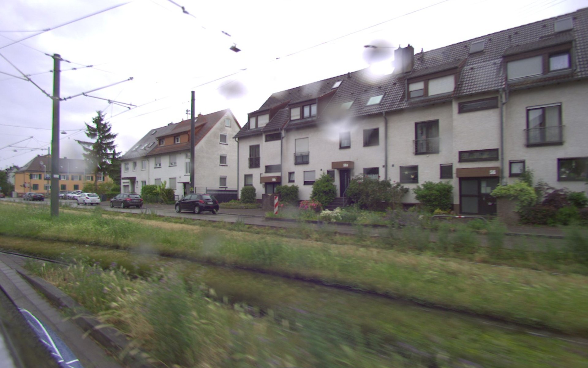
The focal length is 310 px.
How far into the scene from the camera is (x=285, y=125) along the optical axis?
26779 mm

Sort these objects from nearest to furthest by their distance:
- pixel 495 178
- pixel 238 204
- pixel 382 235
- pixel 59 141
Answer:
1. pixel 382 235
2. pixel 59 141
3. pixel 495 178
4. pixel 238 204

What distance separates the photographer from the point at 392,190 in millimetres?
19735

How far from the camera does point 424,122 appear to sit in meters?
19.6

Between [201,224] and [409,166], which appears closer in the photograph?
[201,224]

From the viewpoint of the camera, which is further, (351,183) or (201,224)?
(351,183)

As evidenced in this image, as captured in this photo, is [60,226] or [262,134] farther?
[262,134]

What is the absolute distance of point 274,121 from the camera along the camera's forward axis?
2812 centimetres

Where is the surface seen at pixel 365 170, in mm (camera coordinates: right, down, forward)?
(5524, -896, 22150)

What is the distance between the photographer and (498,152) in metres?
16.7

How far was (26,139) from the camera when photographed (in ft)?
102

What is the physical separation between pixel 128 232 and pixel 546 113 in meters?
20.1

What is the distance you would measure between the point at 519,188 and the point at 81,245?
671 inches

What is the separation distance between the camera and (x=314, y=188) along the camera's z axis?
24939 mm

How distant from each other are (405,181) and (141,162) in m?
38.3

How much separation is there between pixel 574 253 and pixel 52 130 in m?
17.5

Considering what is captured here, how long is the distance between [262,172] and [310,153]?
5395mm

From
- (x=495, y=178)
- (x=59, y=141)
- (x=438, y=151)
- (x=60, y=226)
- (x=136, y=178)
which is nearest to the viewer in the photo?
(x=60, y=226)

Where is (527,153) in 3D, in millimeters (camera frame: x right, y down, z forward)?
(12604, -1501, 16199)

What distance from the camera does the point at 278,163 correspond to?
1055 inches

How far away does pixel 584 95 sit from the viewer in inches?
583

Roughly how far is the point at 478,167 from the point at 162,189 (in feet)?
104

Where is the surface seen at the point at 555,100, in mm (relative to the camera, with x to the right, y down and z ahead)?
(13533, -4048, 15515)
